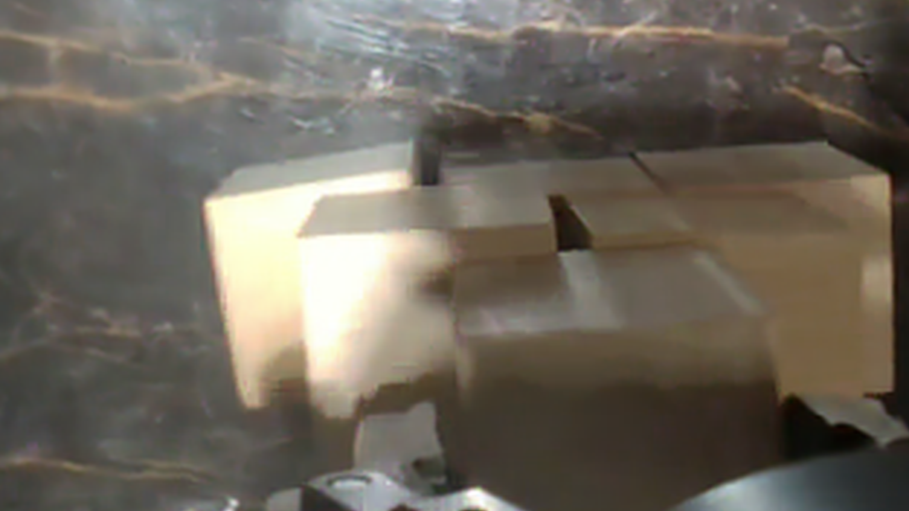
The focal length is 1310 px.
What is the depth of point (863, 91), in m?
0.337
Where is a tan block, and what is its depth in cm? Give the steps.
Position in the image: (617, 373)
Edge pixels: (463, 396), (773, 396)
Apparent size = 773 - 463 = 310 px
Physical size ≈ 4.3 cm
Distance = focal length * physical size / apparent size = 1310 * 4.3 / 310 = 18.2 cm
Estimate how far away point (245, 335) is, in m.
0.303
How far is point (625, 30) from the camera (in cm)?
33.7
